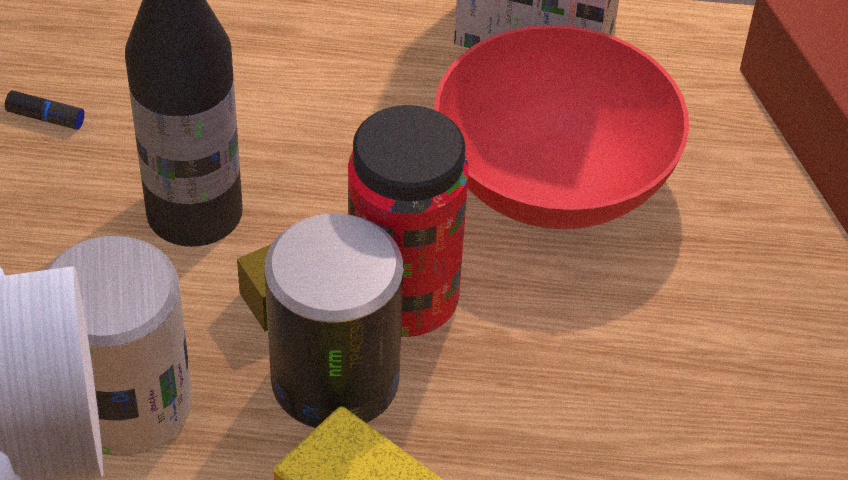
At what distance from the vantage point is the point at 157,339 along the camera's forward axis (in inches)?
36.72

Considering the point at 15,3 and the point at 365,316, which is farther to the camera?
the point at 15,3

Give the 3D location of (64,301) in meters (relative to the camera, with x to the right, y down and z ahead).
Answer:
(-0.120, 0.020, 0.596)

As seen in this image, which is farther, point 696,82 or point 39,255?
point 696,82

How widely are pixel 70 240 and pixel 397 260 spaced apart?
248 mm

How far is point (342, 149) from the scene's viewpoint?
3.787 ft

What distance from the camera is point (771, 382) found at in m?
1.047

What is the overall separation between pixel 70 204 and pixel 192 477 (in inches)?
8.59

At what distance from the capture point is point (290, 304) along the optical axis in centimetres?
93.6

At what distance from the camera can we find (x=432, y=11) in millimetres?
1240

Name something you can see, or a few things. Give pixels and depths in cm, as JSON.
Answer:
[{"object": "bowl", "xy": [564, 124], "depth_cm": 116.7}, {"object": "can", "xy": [334, 317], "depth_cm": 93.2}]

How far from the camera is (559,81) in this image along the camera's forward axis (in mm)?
1167

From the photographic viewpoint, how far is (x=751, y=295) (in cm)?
108.8

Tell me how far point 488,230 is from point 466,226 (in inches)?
0.55

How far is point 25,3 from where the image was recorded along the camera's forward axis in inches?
48.51

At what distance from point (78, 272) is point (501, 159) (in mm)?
316

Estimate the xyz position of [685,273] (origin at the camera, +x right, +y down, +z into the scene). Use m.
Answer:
(0.160, 0.021, 1.097)

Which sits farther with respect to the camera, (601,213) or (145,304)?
(601,213)
